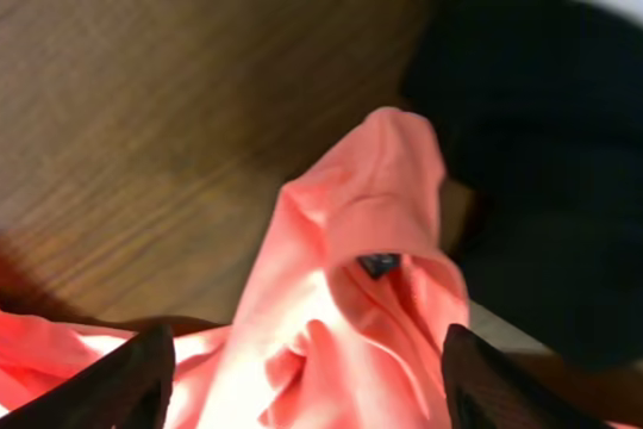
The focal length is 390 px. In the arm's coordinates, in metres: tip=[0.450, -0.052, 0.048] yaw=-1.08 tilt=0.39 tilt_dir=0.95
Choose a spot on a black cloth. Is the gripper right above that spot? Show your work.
Black cloth: at (603, 156)
Where the gripper would land: (330, 302)
Offset right in the image ≈ 0.086 m
Offset up in the image ≈ 0.051 m
Image right, in the arm's axes = (cos(yaw), sin(yaw)) = (cos(-1.08), sin(-1.08)) = (0.471, -0.882)
Image up, in the arm's axes = (-sin(yaw), cos(yaw)) = (0.882, 0.471)
Move = offset right × image right + offset up × image up = 0.086 × (0.471, -0.882) + 0.051 × (0.882, 0.471) = (0.085, -0.052) m
Goal = tip + move = (0.450, -0.052) + (0.085, -0.052) = (0.535, -0.104) m
Distance to move = √(0.085² + (-0.052)²) = 0.100 m
Lined up (within 0.02 m)? 0.100 ≥ 0.02, so no
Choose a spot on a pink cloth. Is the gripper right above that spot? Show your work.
Pink cloth: at (322, 361)
Where the gripper would land: (330, 302)
Offset right in the image ≈ -0.003 m
Offset up in the image ≈ -0.022 m
Image right, in the arm's axes = (cos(yaw), sin(yaw)) = (cos(-1.08), sin(-1.08)) = (0.471, -0.882)
Image up, in the arm's axes = (-sin(yaw), cos(yaw)) = (0.882, 0.471)
Move = offset right × image right + offset up × image up = -0.003 × (0.471, -0.882) + (-0.022) × (0.882, 0.471) = (-0.021, -0.008) m
Goal = tip + move = (0.450, -0.052) + (-0.021, -0.008) = (0.429, -0.060) m
Distance to move = √((-0.021)² + (-0.008)²) = 0.022 m
Lined up (within 0.02 m)? 0.022 ≥ 0.02, so no
